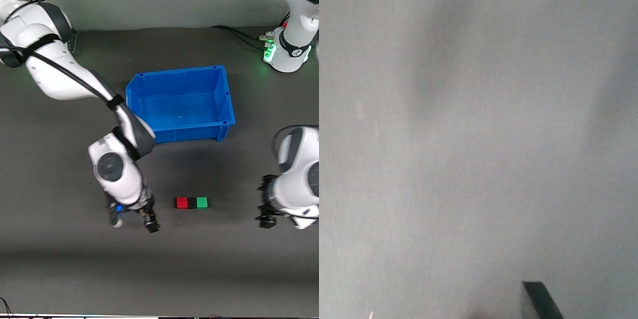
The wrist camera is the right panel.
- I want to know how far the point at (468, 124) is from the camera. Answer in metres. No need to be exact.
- 0.23 metres from the camera.
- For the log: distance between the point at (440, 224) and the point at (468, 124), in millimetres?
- Around 59 millimetres, point to point.
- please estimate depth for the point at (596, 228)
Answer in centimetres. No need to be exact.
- 25 centimetres, roughly.
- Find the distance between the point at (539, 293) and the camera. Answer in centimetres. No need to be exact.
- 14 centimetres.
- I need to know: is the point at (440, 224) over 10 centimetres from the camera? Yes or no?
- yes
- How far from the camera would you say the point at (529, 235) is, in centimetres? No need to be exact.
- I'd estimate 25 centimetres.
